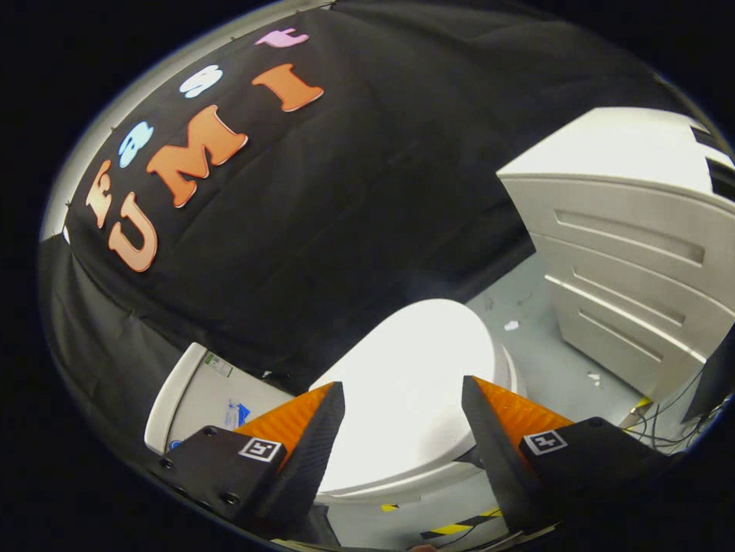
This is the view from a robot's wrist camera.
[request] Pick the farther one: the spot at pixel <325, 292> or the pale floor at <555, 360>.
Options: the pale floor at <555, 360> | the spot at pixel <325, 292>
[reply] the spot at pixel <325, 292>
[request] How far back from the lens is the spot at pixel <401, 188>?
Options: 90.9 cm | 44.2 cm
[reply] 90.9 cm
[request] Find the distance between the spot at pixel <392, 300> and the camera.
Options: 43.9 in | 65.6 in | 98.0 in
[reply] 43.9 in
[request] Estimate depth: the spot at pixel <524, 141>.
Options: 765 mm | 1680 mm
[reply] 765 mm
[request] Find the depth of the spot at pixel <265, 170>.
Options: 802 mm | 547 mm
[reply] 802 mm
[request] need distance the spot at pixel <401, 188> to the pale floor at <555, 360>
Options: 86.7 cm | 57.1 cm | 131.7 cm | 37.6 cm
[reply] 86.7 cm
